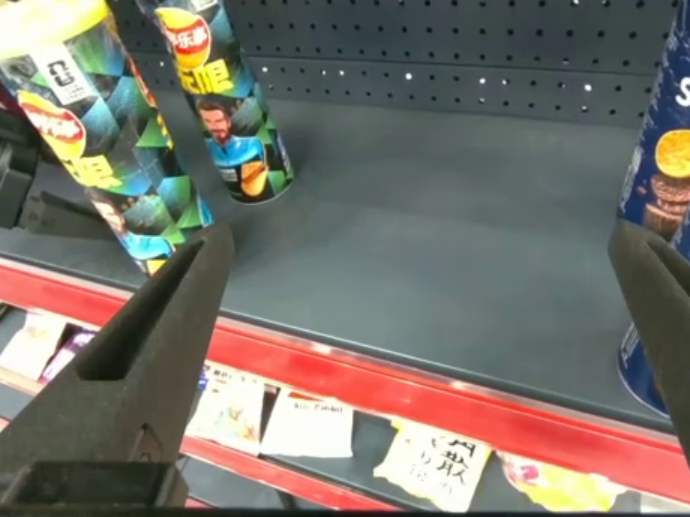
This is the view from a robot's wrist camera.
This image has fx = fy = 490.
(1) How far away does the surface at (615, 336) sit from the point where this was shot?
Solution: Around 301 millimetres
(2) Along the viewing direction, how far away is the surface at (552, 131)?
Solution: Around 457 millimetres
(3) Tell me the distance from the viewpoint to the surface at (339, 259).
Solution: Around 391 millimetres
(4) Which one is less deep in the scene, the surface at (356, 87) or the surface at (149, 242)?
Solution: The surface at (149, 242)
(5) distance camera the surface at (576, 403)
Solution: Around 278 millimetres
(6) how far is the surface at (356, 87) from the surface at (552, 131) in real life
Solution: Around 212 millimetres
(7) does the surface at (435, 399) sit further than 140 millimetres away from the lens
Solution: Yes
